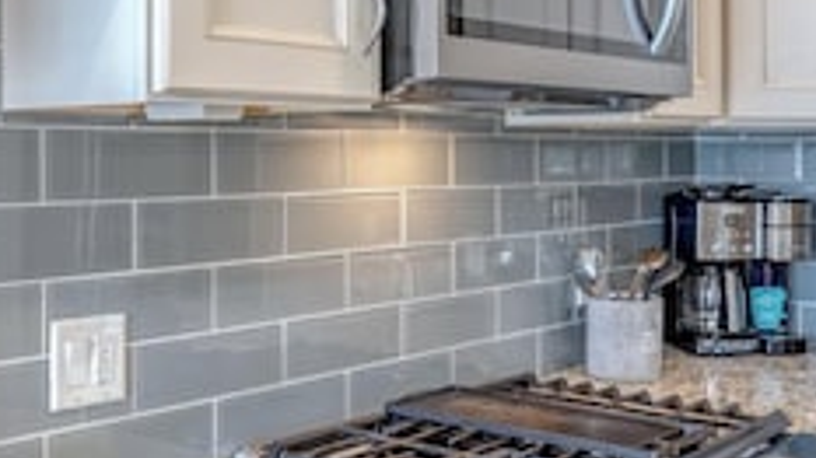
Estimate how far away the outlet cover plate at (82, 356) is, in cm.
143.0
